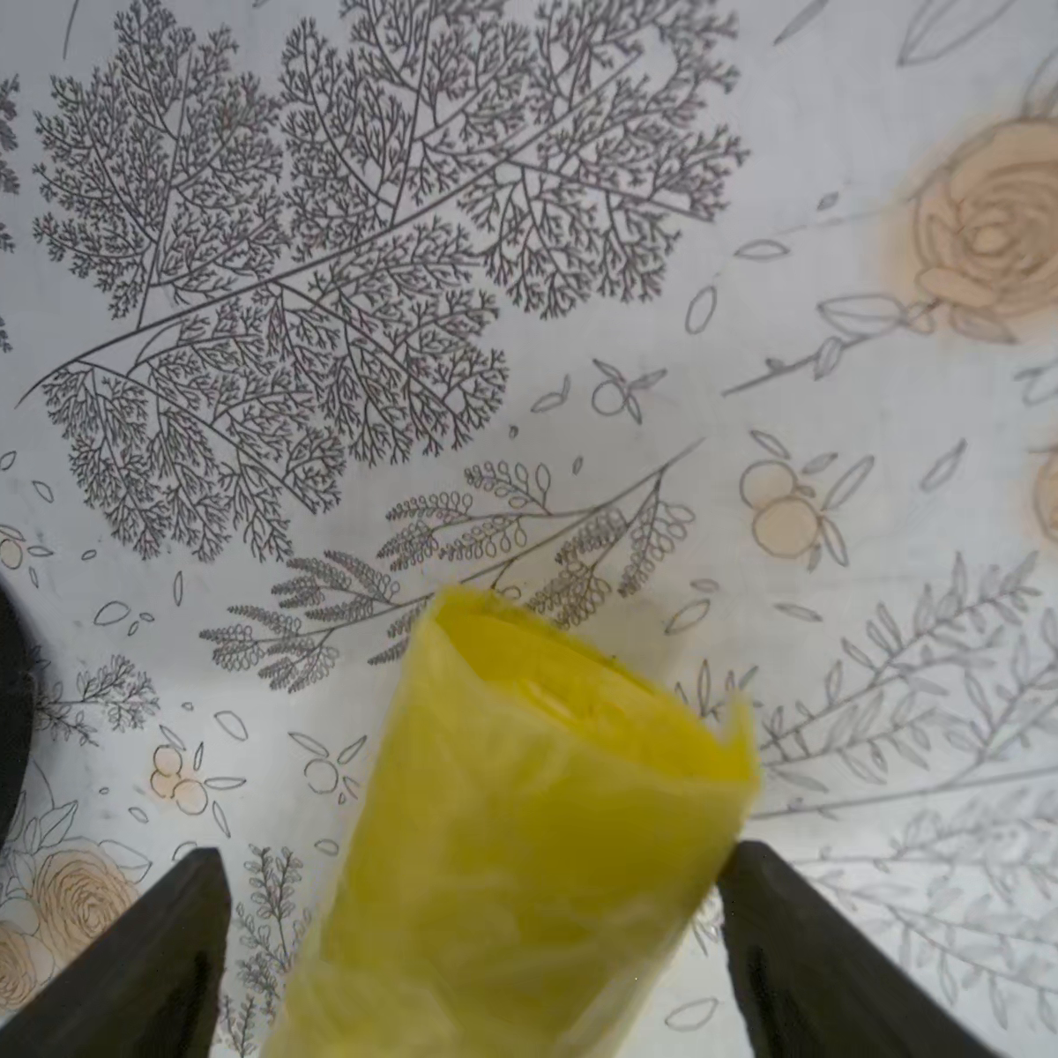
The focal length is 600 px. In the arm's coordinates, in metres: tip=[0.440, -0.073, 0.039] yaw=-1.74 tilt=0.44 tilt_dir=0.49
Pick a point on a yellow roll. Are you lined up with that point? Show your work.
Yellow roll: pixel (534, 825)
Going straight down, the gripper lands at: (467, 869)
Gap right in the picture ≈ 0.014 m
Gap up in the picture ≈ 0.020 m
Picture right, in the arm's axes = (cos(yaw), sin(yaw)) = (cos(-1.74), sin(-1.74)) = (-0.168, -0.986)
Picture up, in the arm's axes = (-sin(yaw), cos(yaw)) = (0.986, -0.168)
Move = gap right · picture right + gap up · picture up = 0.014 · (-0.168, -0.986) + 0.020 · (0.986, -0.168) = (0.017, -0.017) m
Target = tip + move = (0.440, -0.073) + (0.017, -0.017) = (0.457, -0.090) m
Distance to move = √(0.017² + (-0.017)²) = 0.024 m
Lined up (within 0.02 m)? 0.024 ≥ 0.02, so no
